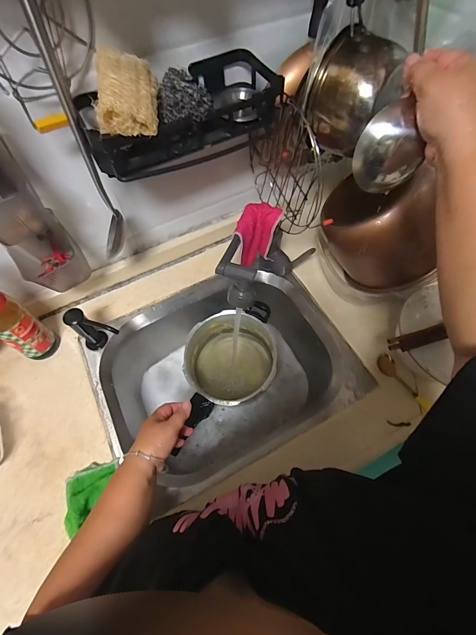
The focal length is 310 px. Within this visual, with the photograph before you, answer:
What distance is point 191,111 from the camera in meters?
0.414

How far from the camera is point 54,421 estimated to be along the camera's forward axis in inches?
23.50

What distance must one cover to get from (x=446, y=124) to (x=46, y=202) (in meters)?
0.579

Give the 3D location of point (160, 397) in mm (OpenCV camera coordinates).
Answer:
(-201, 208, 807)

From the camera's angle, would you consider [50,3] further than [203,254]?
No

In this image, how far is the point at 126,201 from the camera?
24.30 inches

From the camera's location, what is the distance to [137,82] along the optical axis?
1.293ft

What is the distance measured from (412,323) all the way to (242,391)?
16.45 inches

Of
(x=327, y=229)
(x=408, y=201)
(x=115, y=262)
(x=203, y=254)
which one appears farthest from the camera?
(x=203, y=254)

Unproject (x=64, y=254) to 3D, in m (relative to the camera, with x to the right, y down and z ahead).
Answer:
(-0.343, -0.124, 0.613)

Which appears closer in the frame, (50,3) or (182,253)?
(50,3)

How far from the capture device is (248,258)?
0.680 meters

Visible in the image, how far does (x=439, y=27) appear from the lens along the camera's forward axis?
0.470 meters

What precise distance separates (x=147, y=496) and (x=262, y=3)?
746mm

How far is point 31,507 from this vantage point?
52.8 centimetres

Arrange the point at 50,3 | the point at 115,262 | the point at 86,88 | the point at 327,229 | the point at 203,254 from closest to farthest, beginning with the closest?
the point at 50,3
the point at 86,88
the point at 327,229
the point at 115,262
the point at 203,254

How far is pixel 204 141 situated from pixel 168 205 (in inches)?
9.57

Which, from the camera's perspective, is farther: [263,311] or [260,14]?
[263,311]

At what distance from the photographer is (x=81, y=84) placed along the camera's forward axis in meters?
0.435

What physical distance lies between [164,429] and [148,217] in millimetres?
447

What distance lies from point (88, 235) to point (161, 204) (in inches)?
6.59

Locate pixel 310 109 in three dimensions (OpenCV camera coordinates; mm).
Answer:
(106, -304, 453)

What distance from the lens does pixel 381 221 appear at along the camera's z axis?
52.8cm
